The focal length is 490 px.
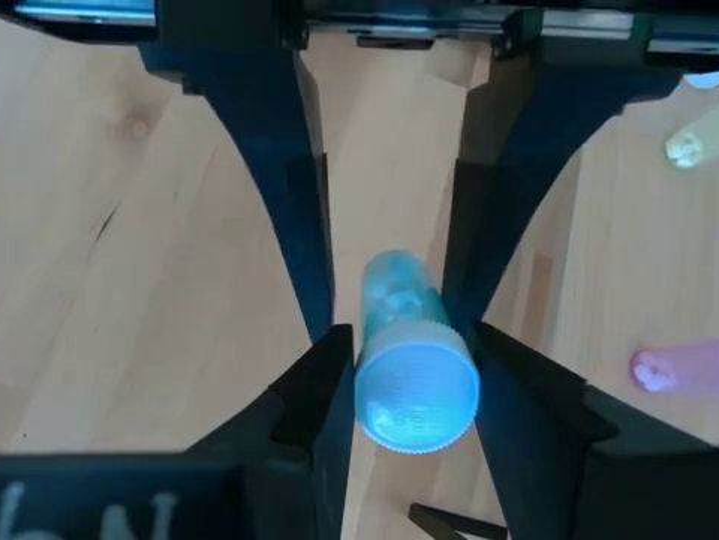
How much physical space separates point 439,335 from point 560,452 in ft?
0.111

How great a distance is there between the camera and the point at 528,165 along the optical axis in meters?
0.103

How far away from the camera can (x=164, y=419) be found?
0.334 metres

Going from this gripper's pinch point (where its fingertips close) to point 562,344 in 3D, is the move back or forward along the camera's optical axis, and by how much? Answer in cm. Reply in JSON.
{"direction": "forward", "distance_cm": 13.9}

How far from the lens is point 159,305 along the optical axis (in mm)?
350

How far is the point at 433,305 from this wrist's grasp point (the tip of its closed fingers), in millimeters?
20

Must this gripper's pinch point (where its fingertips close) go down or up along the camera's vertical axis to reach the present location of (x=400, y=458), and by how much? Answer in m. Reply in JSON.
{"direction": "down", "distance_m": 0.123}

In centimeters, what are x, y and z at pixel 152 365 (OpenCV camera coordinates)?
(-14.6, 6.7, 34.0)

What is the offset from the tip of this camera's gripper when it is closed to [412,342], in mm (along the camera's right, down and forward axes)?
(-2, -4, -18)

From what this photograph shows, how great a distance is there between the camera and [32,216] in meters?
0.346

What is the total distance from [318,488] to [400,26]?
9.3cm

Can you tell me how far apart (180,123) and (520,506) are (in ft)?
1.258

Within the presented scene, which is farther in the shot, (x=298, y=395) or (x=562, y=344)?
(x=562, y=344)

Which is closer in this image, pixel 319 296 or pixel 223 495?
pixel 223 495

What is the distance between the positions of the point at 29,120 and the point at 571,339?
1.324 feet

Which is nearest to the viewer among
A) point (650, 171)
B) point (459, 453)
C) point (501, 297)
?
point (650, 171)

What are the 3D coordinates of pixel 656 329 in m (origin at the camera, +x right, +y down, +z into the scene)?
(0.163, 0.032, 0.262)

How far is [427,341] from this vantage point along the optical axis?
0.091 meters

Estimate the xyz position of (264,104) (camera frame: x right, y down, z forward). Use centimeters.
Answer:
(-1.9, -3.2, 9.4)

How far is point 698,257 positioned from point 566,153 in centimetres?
23.7

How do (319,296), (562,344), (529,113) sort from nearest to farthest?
(529,113)
(319,296)
(562,344)

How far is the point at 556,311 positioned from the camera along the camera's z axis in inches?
9.98

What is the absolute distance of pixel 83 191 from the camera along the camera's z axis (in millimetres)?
357

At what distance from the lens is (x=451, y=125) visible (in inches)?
17.22

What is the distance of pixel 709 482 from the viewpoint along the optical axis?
0.040 m

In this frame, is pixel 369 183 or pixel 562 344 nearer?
pixel 562 344

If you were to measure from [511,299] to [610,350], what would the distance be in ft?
0.512
